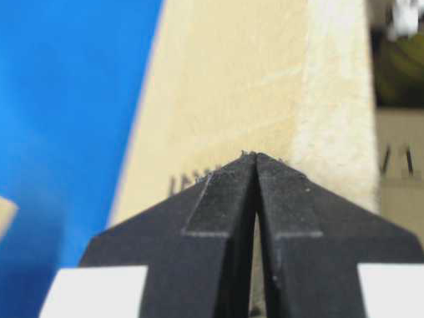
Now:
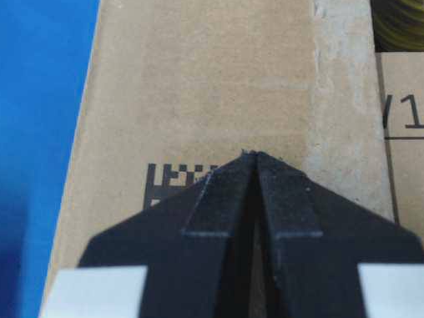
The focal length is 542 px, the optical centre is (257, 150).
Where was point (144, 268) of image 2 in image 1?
on the gripper
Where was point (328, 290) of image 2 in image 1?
on the gripper
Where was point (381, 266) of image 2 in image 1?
on the gripper
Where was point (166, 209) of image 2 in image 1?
on the gripper
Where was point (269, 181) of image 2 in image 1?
on the gripper
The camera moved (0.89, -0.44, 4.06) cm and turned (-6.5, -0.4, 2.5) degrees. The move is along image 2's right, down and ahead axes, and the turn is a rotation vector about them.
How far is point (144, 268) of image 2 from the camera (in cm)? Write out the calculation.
Match in image 1: it moves with the camera, so can't triangulate
Estimated depth ≈ 8.5 cm
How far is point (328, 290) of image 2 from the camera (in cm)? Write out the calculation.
Match in image 1: it moves with the camera, so can't triangulate
Estimated depth ≈ 8.0 cm
